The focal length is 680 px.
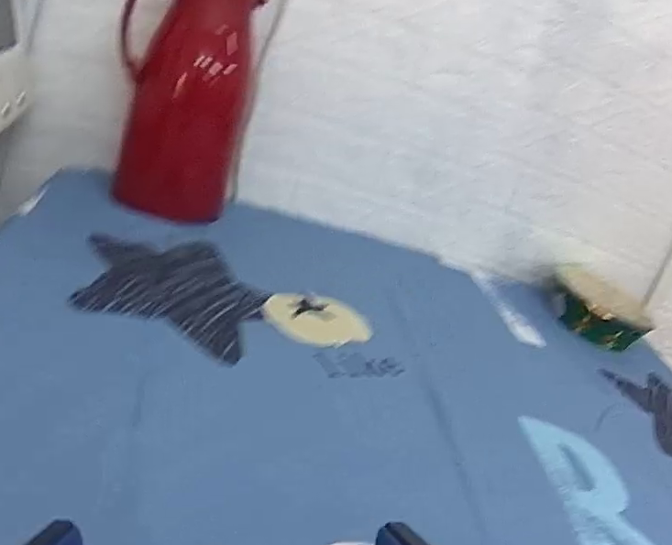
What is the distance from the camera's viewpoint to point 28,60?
2.510ft

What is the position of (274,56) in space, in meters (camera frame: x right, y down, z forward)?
(-0.071, -0.275, 0.835)

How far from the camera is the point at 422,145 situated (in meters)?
0.906

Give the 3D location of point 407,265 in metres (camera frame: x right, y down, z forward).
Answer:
(0.094, -0.011, 0.893)

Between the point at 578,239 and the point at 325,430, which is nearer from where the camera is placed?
the point at 325,430

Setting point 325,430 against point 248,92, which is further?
point 248,92

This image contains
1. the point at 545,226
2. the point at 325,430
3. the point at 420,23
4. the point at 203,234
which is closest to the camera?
the point at 325,430

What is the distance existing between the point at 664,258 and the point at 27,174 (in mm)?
961

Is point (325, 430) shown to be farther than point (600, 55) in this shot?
No

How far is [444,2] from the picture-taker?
830 mm

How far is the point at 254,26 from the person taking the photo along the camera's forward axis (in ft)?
2.675

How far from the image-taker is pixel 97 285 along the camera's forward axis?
0.582 meters

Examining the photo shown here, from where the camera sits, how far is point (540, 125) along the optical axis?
0.911 meters

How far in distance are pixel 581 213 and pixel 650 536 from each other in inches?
22.00

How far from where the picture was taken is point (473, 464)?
0.525 metres

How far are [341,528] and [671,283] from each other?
0.848m

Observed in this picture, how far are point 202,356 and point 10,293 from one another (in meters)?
0.171

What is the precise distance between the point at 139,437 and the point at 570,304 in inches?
25.64

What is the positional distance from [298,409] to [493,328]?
36.2 centimetres

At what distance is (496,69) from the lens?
872 millimetres

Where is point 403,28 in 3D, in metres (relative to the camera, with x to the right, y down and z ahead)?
(0.092, -0.314, 0.838)

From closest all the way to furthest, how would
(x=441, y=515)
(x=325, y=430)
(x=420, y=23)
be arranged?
(x=441, y=515) < (x=325, y=430) < (x=420, y=23)

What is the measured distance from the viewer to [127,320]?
0.545 metres
